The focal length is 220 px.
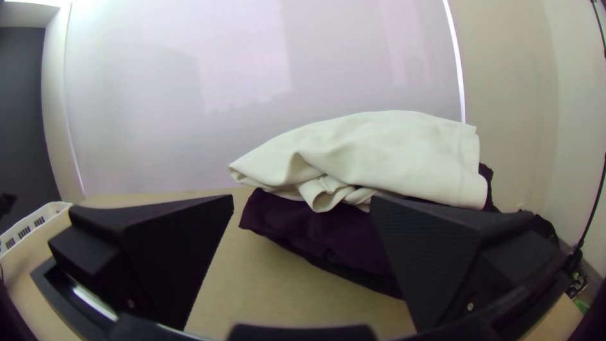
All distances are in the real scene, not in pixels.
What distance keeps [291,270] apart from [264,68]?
54.8cm

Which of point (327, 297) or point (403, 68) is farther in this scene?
point (403, 68)

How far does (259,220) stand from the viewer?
277 millimetres

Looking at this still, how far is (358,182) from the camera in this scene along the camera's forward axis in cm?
19.2

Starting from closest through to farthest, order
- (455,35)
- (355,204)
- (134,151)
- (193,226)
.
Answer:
(193,226)
(355,204)
(455,35)
(134,151)

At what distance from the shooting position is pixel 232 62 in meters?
0.583

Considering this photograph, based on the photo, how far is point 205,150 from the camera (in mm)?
682

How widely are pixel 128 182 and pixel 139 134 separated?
0.249 meters

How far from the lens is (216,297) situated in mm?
225

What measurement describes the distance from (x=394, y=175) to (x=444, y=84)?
2.157 feet

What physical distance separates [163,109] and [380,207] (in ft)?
2.555

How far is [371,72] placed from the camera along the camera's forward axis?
591 mm

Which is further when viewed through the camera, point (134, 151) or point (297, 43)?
point (134, 151)

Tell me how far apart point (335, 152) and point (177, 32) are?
2.328ft

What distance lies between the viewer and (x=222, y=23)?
1.759 feet

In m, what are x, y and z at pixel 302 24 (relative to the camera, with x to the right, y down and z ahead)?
(-0.001, -0.425, 0.544)

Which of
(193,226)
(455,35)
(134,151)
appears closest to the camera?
(193,226)

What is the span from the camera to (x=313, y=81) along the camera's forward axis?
0.605m

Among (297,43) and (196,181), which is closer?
(297,43)

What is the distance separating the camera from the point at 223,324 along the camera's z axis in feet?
0.610

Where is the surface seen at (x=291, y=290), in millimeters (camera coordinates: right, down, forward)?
(-14, 142, 234)

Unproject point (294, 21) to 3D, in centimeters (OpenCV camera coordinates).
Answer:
(-2.4, -43.5, 54.0)

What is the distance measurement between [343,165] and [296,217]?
79mm
